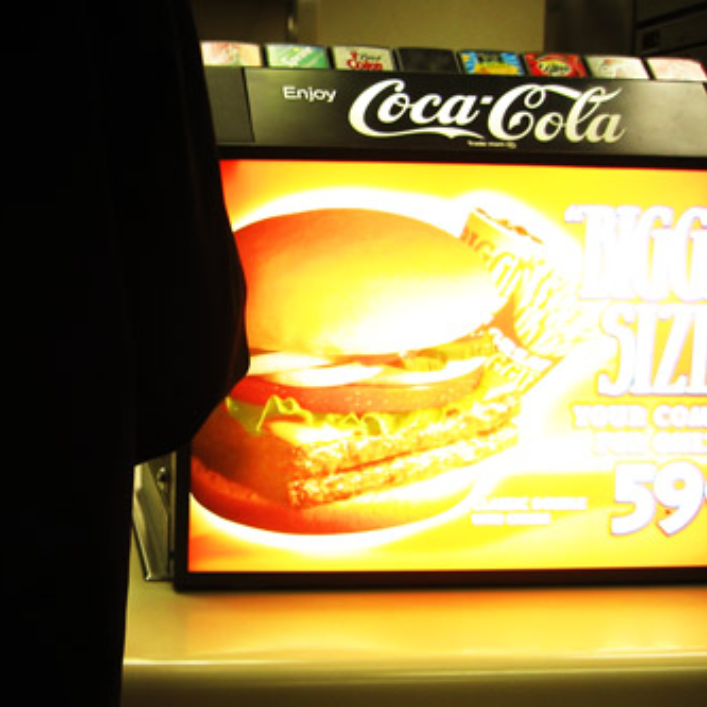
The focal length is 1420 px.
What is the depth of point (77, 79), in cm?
93.0
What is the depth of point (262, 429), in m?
1.286
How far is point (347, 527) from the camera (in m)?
1.304
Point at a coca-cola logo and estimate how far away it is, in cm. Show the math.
Pixel: (489, 113)
Opposite edges: (349, 111), (621, 117)
Size in the image = sqrt((621 - 349)**2 + (117 - 111)**2) = 272 px
Real size ~ 24.5 cm
Depth = focal length * real size / size in the image = 1420 * 24.5 / 272 = 127.9 cm
